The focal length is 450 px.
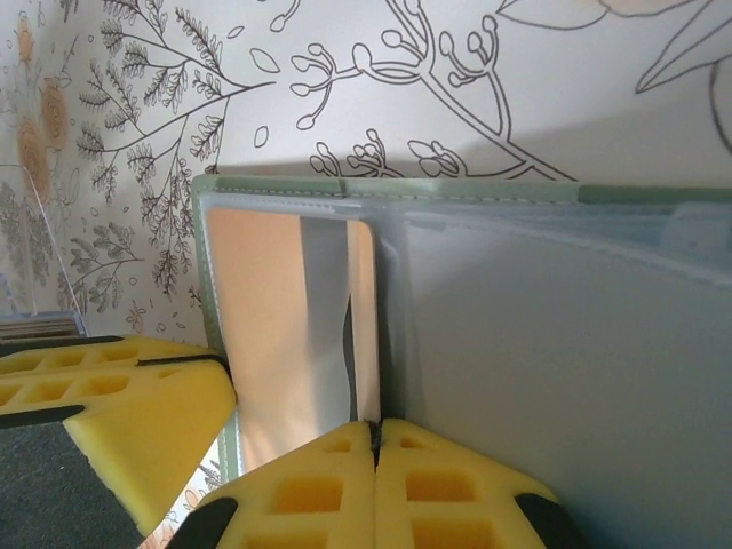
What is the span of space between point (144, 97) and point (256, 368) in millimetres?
93

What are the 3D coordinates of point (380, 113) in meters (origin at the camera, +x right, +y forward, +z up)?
(0.002, 0.087, 0.031)

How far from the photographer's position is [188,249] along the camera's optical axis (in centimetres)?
14.1

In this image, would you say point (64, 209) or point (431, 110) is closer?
point (431, 110)

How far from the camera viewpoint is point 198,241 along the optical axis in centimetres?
13.5

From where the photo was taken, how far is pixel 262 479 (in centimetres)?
6.7

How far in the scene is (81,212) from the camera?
0.189m

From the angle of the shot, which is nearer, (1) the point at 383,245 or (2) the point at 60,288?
(1) the point at 383,245

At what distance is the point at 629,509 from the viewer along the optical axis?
0.219 feet

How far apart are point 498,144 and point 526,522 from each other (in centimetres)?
5.6

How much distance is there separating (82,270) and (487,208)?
0.642 feet

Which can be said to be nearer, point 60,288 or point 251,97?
point 251,97

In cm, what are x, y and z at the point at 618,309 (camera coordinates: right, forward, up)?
(3.6, 6.4, -0.5)

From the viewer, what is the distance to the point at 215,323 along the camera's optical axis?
0.448 feet

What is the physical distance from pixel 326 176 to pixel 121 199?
105mm

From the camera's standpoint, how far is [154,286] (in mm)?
159

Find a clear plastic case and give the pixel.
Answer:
(34, 252)

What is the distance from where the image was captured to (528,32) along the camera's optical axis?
0.068 meters
